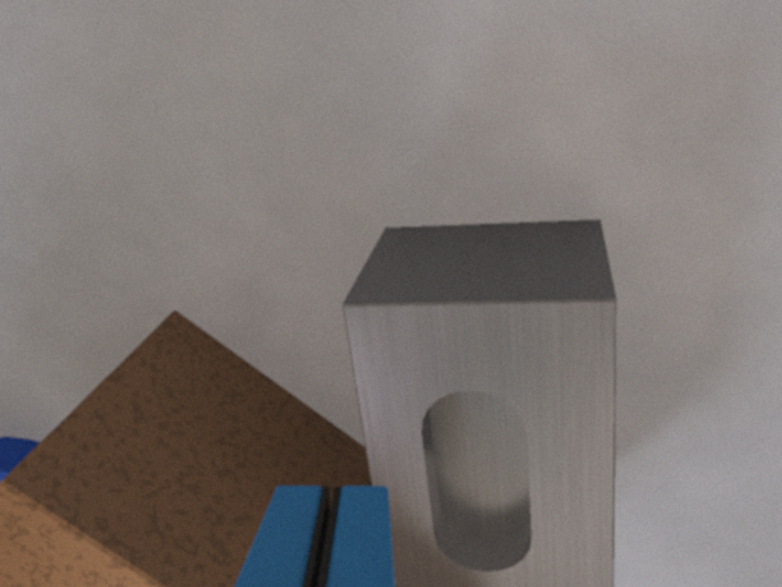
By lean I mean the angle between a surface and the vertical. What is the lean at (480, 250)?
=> 0 deg
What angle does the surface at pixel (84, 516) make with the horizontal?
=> 90 deg
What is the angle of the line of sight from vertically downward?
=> 29 deg
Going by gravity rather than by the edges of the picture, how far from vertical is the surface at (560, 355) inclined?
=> 90 deg
